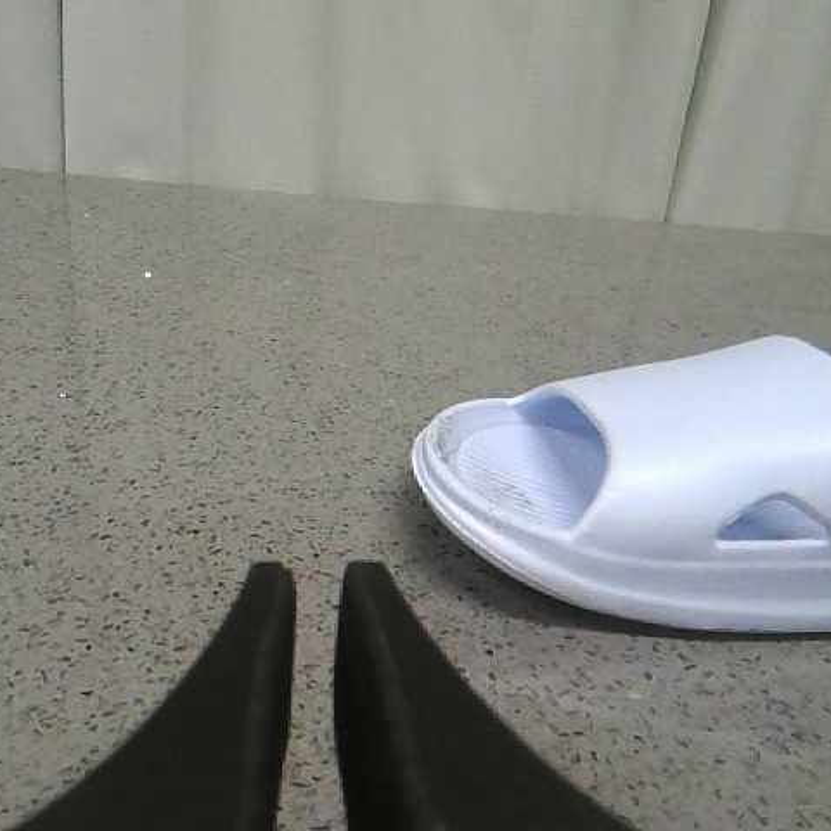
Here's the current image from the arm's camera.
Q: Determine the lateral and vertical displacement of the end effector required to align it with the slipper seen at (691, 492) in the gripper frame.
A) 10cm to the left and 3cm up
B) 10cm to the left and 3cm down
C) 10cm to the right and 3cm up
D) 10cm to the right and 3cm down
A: D
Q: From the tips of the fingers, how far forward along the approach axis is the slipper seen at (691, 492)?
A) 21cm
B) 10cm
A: B
